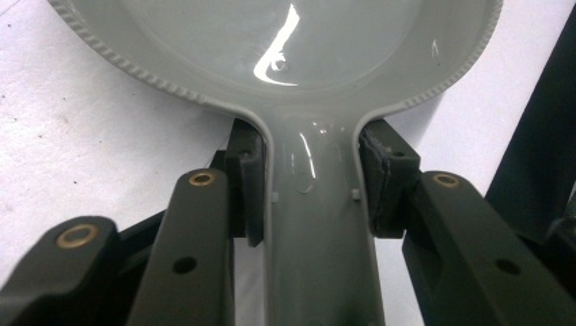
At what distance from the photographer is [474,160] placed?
0.135 m

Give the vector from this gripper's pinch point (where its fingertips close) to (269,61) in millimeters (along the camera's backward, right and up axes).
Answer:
(-3, -12, 34)

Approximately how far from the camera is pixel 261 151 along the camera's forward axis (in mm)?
85

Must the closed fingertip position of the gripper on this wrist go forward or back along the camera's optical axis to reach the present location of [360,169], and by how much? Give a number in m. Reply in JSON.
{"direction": "back", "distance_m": 0.019}

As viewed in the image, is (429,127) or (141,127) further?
(429,127)

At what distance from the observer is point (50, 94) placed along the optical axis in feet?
0.340

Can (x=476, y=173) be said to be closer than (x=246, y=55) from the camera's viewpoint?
No

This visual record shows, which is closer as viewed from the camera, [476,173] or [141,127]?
[141,127]

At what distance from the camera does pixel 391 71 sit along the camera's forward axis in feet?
0.381

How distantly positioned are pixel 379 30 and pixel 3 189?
0.149 m

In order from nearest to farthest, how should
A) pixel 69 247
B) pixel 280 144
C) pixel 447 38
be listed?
pixel 69 247 → pixel 280 144 → pixel 447 38

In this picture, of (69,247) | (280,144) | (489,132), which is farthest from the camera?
(489,132)

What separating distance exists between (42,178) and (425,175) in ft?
0.397

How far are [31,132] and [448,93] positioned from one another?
0.169 m

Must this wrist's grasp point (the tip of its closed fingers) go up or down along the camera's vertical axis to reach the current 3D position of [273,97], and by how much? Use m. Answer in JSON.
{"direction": "up", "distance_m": 0.019}

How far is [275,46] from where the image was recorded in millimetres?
112

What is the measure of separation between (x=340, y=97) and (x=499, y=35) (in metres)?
0.106

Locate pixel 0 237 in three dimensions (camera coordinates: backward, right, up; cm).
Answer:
(-9.3, -9.1, -2.3)

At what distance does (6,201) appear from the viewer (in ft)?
0.313

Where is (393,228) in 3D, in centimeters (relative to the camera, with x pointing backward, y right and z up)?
(-8.5, 3.0, -1.9)

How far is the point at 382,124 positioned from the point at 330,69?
0.112 ft

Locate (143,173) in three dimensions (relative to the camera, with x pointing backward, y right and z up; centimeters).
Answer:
(-10.5, -5.2, -0.4)

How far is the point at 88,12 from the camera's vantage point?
0.286 ft

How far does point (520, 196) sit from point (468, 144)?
0.116 ft

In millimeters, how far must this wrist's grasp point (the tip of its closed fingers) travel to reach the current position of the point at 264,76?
31

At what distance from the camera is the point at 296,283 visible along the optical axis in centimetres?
7.7

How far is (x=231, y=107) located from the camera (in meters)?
0.090
